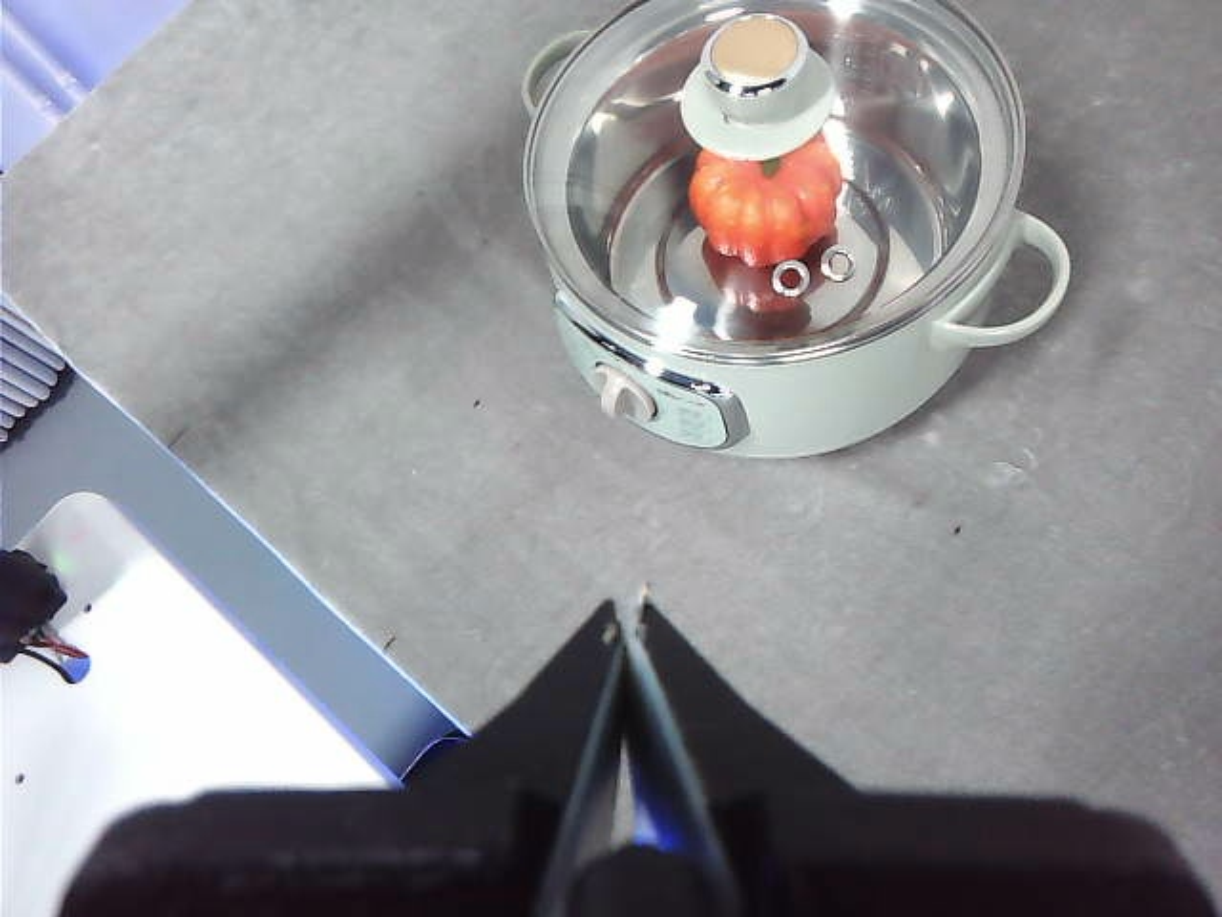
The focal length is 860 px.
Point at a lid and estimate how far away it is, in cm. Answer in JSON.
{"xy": [900, 136], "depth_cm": 47.1}
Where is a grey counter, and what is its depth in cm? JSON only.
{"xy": [346, 346], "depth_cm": 59.1}
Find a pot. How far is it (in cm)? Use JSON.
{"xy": [793, 287], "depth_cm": 48.6}
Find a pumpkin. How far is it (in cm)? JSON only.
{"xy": [764, 191], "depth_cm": 44.4}
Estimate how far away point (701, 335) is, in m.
0.398
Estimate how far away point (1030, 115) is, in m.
0.559
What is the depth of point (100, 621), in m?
0.541
